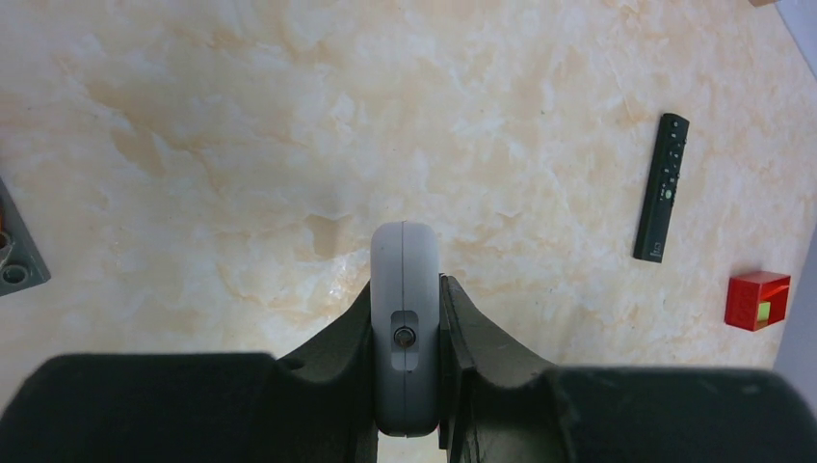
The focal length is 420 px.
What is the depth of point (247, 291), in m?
0.243
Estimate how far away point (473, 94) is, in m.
0.304
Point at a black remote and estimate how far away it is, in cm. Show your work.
Pixel: (673, 125)
Opposite edges: (647, 259), (676, 115)
Size in the image = √((676 − 647)² + (259 − 115)²) = 147 px
Actual size ≈ 15.0 cm
Depth = focal length × actual size ÷ size in the image = 420 × 15.0 ÷ 147 = 42.9 cm
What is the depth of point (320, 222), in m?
0.259
